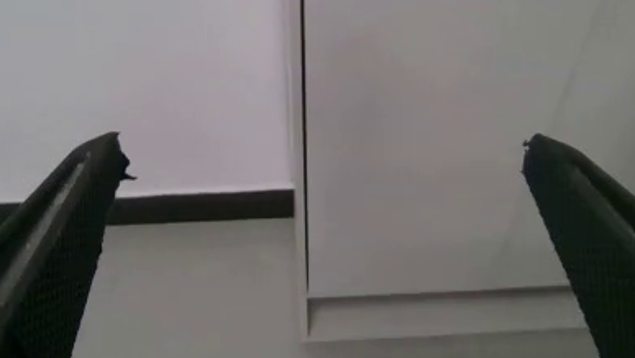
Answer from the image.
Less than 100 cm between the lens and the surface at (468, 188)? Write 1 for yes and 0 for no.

1

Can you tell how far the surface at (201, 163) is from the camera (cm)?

83.1

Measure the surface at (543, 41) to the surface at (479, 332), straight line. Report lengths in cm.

50.4

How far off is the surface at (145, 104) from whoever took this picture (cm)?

74.4

